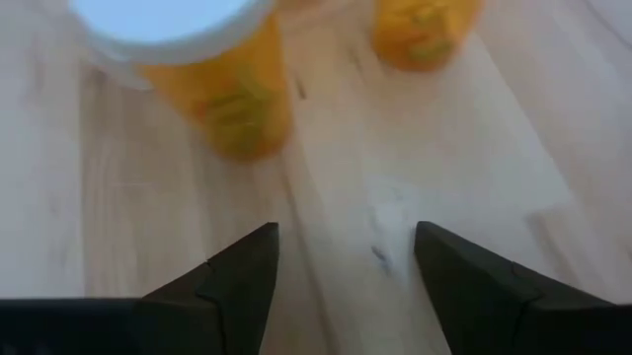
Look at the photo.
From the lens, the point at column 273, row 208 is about 114 mm away.
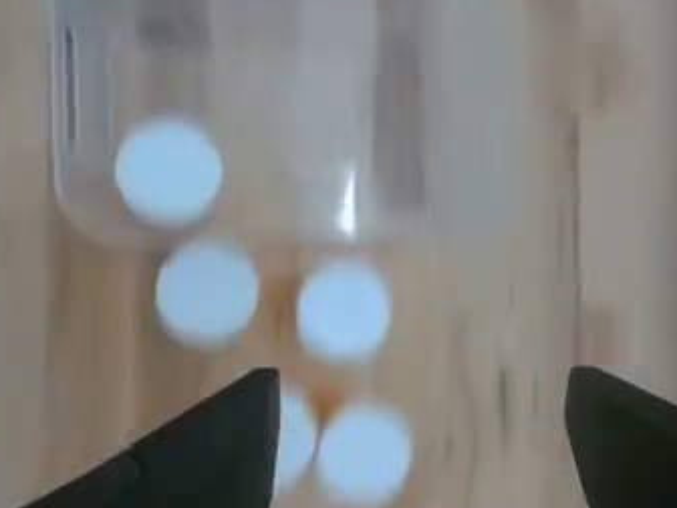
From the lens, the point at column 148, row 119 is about 354 mm away.
